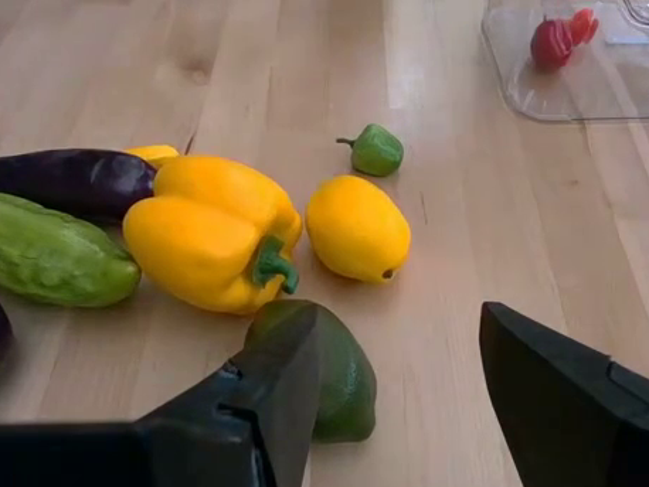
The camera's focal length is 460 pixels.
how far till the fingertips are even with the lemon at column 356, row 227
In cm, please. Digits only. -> 13.5
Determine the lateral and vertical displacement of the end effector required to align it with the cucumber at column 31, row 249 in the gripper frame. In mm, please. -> 173 left, 23 down
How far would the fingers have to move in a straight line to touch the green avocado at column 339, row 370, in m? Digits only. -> 0.094
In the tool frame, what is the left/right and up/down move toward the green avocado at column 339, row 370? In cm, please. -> 1.6 left, 5.9 down
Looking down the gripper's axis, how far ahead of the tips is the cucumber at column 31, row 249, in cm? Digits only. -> 12.1
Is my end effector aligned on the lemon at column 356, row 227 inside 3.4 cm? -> yes
